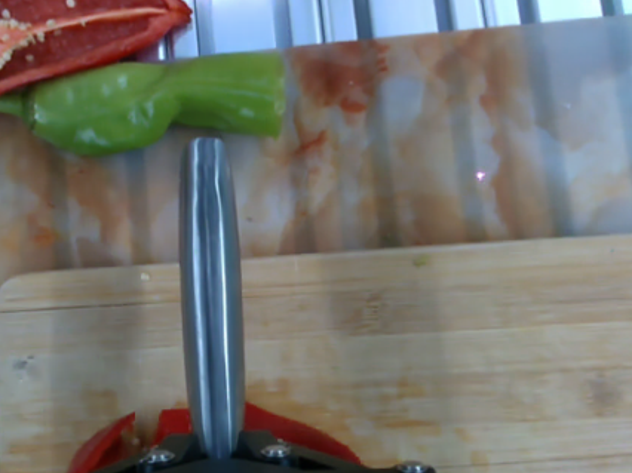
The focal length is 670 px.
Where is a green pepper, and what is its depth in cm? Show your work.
Location: (101, 111)
Opposite edges: (115, 63), (125, 150)
Size in the image = √((125 − 115)² + (150 − 63)²) = 88 px
Actual size ≈ 4.1 cm
Depth = focal length × actual size ÷ size in the image = 670 × 4.1 ÷ 88 = 31.2 cm
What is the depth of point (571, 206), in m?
0.319
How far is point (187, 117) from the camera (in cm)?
31.9
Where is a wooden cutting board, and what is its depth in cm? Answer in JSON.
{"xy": [487, 359], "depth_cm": 29.7}
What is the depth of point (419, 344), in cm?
30.0
